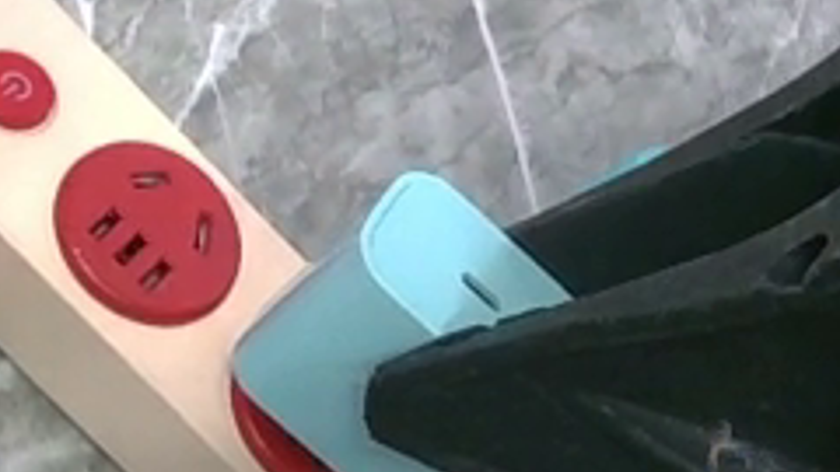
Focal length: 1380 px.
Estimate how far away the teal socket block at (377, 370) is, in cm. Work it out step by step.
Real span ≈ 4.8 cm
Opposite edges: (306, 445), (506, 235)
Span in pixels = √((506 − 306)² + (445 − 235)²) = 290 px
Distance = focal length × real span / span in pixels = 1380 × 4.8 / 290 = 22.8 cm
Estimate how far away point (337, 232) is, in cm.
30.9
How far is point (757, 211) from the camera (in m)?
0.20
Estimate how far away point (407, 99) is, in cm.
33.2
